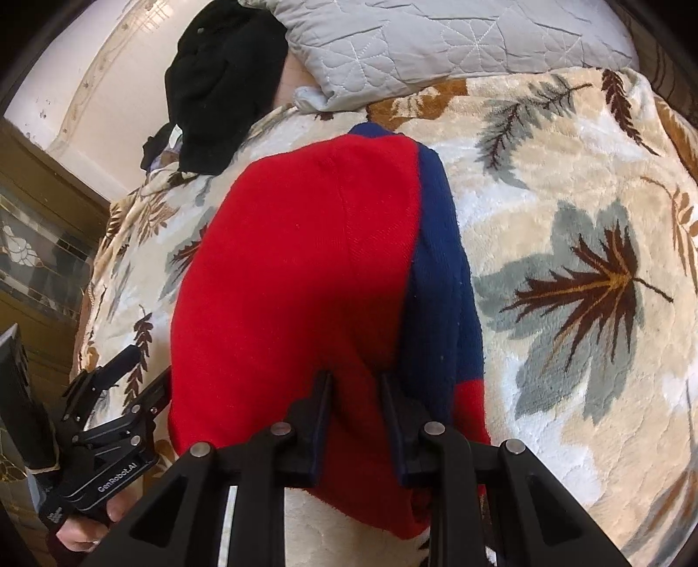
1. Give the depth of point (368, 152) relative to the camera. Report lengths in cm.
About 15.0 centimetres
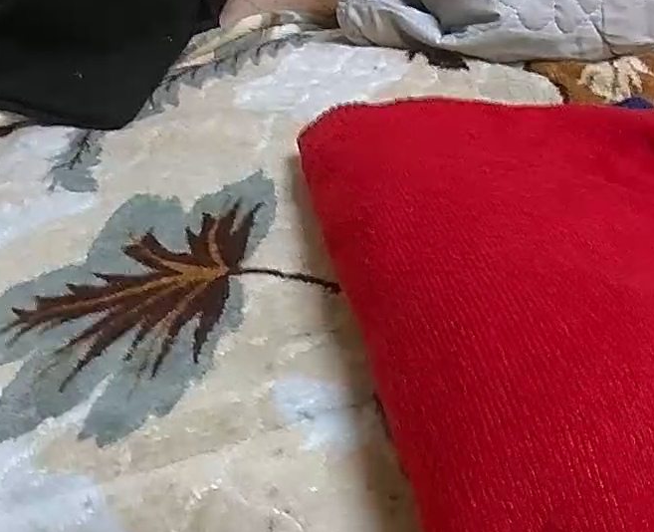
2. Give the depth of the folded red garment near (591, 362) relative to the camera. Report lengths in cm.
About 13.3 centimetres
